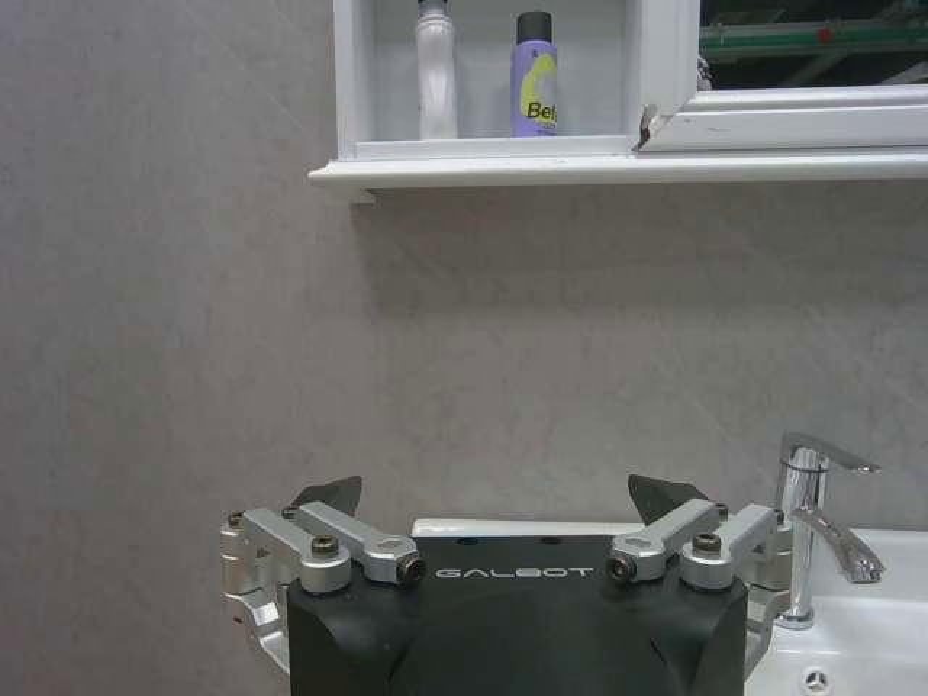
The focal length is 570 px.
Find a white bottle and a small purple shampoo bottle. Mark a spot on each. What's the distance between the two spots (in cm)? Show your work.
White bottle: pixel (432, 29), depth ≈ 53.7 cm
Small purple shampoo bottle: pixel (537, 54), depth ≈ 52.1 cm
Gap across the image ≈ 10.2 cm
Depth gap = 53.7 - 52.1 = 1.6 cm
Total distance = √(gap across the image² + depth gap²) = √(10.2² + 1.6²) = 10.3 cm
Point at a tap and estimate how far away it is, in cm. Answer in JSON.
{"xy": [806, 457], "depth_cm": 52.2}
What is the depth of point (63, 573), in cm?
72.4
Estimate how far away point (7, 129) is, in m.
0.655
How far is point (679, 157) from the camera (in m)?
0.490
